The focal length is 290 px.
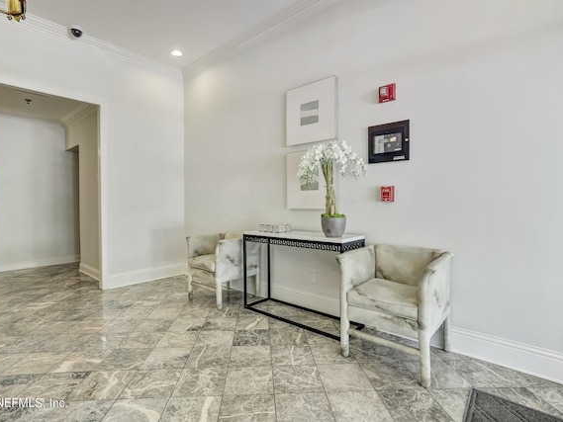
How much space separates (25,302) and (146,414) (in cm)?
285

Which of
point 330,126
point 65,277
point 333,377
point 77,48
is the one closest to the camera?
point 333,377

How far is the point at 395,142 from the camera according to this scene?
251cm

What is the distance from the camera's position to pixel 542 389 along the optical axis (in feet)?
5.93

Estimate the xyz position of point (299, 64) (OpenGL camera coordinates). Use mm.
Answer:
(189, 1596, -3158)

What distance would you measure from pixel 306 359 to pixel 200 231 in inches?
110

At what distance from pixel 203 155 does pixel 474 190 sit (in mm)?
3430

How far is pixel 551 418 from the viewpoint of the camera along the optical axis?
5.14ft

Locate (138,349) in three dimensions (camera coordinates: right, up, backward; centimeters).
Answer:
(-114, -109, -225)

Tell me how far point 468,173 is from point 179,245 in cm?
400

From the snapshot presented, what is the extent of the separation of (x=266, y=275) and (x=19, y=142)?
538cm

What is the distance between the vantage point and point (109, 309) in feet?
10.1

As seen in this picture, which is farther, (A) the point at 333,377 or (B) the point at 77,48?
(B) the point at 77,48

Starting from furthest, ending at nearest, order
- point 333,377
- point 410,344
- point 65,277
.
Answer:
point 65,277 > point 410,344 > point 333,377

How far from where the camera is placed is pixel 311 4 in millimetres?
2958

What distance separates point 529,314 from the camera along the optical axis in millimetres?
1995

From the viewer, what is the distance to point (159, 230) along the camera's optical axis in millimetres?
4407

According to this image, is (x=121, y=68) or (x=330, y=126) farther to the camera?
(x=121, y=68)

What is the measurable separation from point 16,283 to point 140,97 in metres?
3.31

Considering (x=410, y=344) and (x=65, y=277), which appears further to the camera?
(x=65, y=277)

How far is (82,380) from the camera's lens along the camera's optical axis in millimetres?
1829

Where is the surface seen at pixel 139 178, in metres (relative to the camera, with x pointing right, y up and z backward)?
(-2.09, 0.48, -4.17)

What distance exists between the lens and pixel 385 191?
2.56 meters
